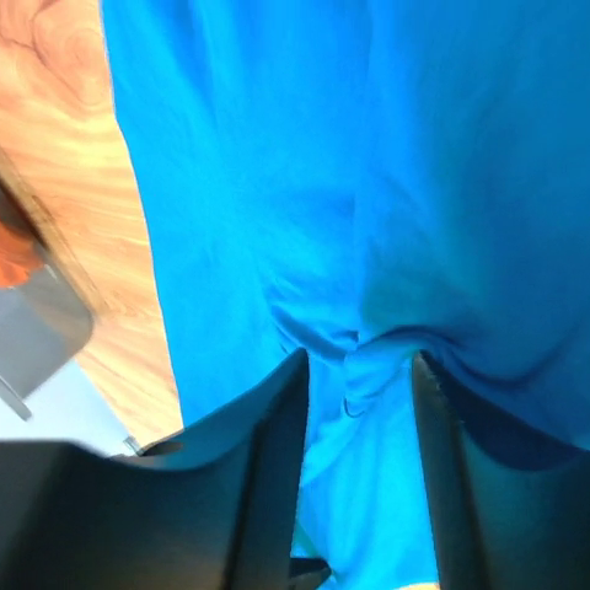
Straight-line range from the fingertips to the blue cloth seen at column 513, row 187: 71 millimetres.
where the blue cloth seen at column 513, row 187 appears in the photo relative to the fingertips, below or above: Above.
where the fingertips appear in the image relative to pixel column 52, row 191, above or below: Below.
